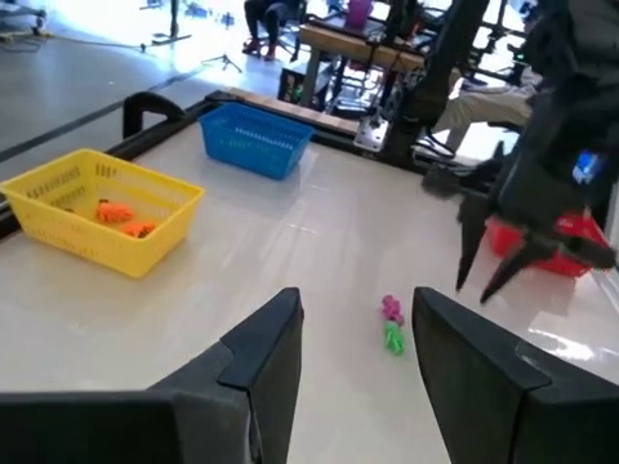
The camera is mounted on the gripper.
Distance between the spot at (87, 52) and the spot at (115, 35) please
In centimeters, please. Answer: 38.1 centimeters or so.
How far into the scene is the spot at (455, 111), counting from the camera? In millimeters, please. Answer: Maybe 2282 millimeters.
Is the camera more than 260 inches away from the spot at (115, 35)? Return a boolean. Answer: False
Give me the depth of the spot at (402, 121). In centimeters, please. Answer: About 72.8 centimeters from the camera.
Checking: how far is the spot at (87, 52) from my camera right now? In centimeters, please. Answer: I'd say 357.5 centimeters.
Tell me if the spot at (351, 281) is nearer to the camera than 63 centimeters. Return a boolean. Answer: True
